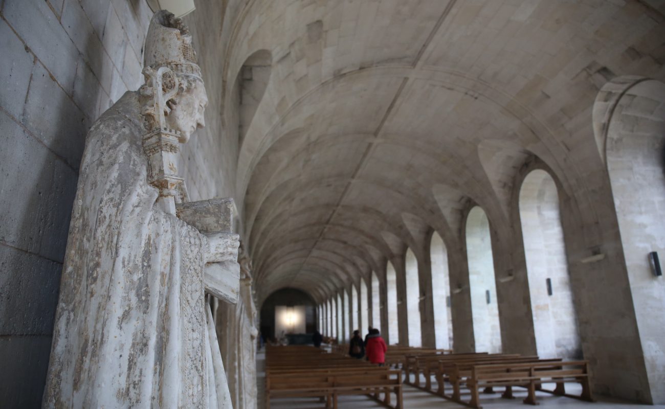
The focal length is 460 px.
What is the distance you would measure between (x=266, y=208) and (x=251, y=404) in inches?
375

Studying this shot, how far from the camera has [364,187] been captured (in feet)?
57.8

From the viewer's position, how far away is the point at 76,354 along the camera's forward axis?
4.34ft

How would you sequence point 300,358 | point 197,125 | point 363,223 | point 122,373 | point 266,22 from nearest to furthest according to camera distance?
1. point 122,373
2. point 197,125
3. point 266,22
4. point 300,358
5. point 363,223

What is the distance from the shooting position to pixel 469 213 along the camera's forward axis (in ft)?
50.7

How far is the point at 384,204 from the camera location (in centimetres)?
1875

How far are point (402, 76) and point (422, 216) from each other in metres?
7.86

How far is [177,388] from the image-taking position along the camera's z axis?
4.75ft

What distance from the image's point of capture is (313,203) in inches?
751

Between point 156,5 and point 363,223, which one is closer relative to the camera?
point 156,5

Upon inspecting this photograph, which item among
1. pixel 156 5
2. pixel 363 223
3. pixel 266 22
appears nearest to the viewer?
pixel 156 5

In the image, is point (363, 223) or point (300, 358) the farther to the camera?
point (363, 223)

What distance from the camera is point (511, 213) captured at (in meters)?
13.0

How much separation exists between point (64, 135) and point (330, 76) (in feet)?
27.2

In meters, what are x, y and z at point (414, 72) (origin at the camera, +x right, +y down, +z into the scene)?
(1.82, -2.93, 10.23)

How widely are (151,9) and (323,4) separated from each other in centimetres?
496

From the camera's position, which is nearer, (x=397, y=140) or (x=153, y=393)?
(x=153, y=393)

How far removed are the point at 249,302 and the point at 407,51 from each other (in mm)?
6441

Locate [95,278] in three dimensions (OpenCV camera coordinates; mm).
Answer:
(-706, 220, 1370)

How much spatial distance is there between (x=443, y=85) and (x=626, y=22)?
3.83m

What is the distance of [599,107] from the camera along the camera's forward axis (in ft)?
30.2

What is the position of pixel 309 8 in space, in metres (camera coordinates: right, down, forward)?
(-0.36, -3.04, 7.13)

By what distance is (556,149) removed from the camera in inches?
408
